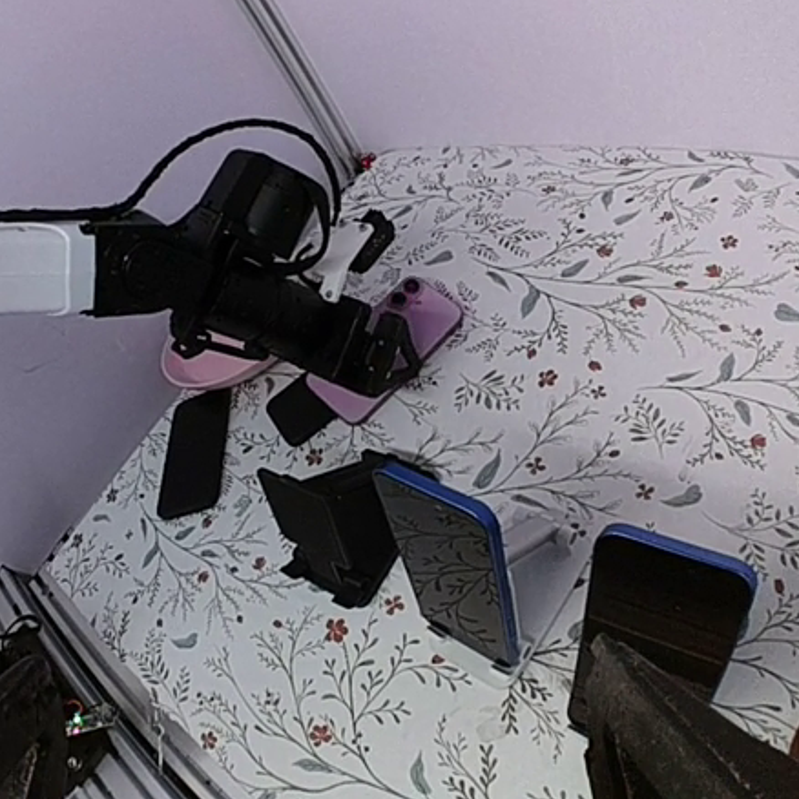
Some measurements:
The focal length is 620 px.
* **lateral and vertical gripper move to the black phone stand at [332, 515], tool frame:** Right by 1 cm, then down by 15 cm
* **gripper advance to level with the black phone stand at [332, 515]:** 24 cm
